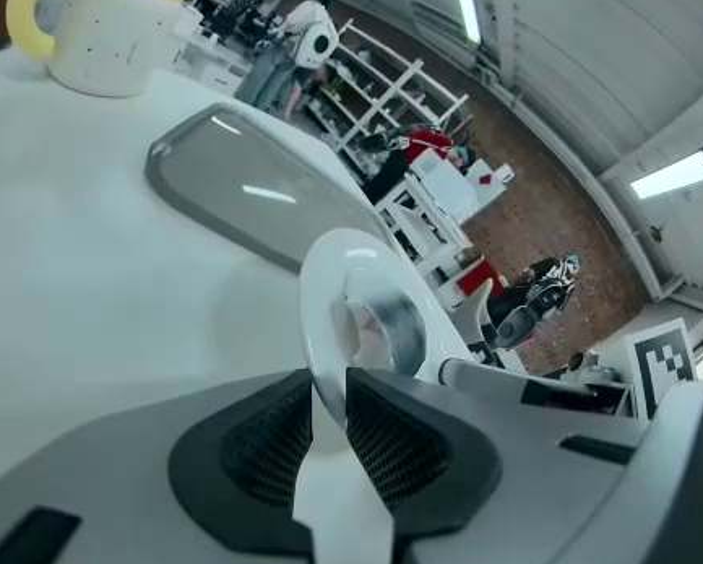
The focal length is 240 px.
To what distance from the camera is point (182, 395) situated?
0.339 ft

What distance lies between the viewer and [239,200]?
0.659ft

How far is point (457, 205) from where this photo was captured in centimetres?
152.9

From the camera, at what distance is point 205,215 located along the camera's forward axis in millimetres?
163

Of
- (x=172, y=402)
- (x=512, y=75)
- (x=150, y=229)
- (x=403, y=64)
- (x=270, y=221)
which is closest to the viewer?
(x=172, y=402)

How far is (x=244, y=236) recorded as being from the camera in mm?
183

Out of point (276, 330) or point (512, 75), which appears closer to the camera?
point (276, 330)

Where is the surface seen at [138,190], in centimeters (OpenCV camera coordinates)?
(-15.1, -6.0, 13.0)

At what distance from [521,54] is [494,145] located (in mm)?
1307

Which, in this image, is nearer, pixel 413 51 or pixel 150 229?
pixel 150 229

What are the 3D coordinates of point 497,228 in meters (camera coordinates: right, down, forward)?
(2.132, -0.722, 3.243)

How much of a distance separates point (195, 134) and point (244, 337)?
215 mm

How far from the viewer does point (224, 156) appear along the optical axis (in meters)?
0.216

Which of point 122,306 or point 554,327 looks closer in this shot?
point 122,306

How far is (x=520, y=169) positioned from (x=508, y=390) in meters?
3.937

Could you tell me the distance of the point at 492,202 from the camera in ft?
9.761

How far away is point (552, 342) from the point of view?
3033mm

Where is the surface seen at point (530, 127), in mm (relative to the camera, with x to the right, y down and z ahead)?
(2522, -2017, 2577)

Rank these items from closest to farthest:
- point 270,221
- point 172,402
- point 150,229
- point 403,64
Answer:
1. point 172,402
2. point 150,229
3. point 270,221
4. point 403,64

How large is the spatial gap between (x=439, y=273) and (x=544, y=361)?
6.808 ft

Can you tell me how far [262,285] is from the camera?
0.588ft

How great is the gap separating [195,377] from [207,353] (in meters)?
0.016

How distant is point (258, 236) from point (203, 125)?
162mm
